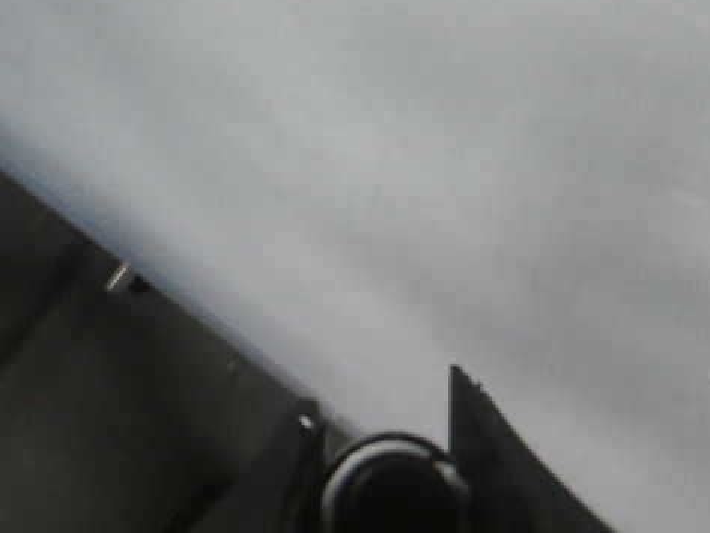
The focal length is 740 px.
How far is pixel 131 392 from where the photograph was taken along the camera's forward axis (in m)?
1.243

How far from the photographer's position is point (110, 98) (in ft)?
1.372

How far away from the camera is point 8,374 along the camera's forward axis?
1311 millimetres

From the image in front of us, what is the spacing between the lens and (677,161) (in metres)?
0.211

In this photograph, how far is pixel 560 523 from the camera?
7.5cm

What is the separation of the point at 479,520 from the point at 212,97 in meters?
0.299

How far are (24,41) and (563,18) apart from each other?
1.150 ft

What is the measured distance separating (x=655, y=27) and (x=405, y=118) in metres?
0.101

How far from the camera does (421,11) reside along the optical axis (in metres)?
0.236

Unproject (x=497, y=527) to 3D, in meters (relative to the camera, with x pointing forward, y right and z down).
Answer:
(0.077, 0.015, 0.027)

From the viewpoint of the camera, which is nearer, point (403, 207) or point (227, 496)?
point (227, 496)

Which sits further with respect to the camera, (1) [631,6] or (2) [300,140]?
(2) [300,140]

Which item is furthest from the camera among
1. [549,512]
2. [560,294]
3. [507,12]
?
[560,294]

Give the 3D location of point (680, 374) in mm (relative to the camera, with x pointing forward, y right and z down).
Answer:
(263, 116, 38)

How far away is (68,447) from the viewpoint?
1.251 meters

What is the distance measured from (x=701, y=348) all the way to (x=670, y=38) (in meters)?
0.112

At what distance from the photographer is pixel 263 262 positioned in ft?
1.379

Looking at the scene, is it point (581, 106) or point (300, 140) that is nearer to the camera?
point (581, 106)

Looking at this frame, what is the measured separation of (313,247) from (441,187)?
106mm

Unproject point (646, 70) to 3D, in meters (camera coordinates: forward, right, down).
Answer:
(0.200, 0.079, -0.054)

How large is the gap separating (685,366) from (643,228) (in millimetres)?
59

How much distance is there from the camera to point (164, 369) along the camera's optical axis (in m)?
1.236

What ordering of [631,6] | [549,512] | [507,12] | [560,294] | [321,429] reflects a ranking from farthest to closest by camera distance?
[560,294]
[507,12]
[631,6]
[321,429]
[549,512]
